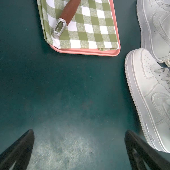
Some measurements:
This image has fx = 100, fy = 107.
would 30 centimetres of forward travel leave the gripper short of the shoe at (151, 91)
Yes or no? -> No.
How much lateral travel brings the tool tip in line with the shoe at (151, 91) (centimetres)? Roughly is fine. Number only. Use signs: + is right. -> +19
